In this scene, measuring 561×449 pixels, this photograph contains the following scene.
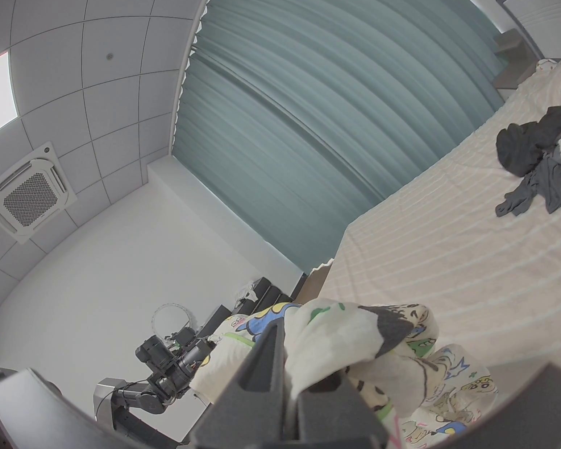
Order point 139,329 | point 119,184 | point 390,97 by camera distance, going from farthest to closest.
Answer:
point 119,184
point 139,329
point 390,97

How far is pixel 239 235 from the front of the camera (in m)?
2.640

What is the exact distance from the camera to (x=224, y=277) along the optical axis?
2.564 m

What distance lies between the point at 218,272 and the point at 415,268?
245.6 centimetres

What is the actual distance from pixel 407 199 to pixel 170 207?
2995mm

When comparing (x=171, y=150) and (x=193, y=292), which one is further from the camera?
(x=171, y=150)

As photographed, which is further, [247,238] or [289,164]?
[247,238]

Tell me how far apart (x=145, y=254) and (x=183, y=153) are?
156.8 centimetres

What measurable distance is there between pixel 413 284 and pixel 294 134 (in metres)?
1.532

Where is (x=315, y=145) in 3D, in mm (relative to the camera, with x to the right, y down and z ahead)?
(317, -708, 1595)

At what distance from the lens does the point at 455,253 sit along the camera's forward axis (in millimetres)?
479

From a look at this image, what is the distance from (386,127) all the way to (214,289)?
8.749 feet

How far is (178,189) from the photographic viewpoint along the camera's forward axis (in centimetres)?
252.4

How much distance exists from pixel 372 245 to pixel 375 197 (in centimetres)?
75.4

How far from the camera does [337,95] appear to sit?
1.253m

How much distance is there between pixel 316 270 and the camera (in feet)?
8.847

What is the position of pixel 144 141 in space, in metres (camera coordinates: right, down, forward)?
(-1.856, -1.108, 2.075)

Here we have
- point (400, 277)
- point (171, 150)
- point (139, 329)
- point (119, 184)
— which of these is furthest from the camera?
point (171, 150)

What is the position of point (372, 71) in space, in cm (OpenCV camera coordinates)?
(65.9, -110.0, 102.5)

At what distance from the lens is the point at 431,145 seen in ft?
3.646

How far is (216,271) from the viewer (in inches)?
100.61

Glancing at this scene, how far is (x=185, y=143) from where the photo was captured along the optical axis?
7.935 ft
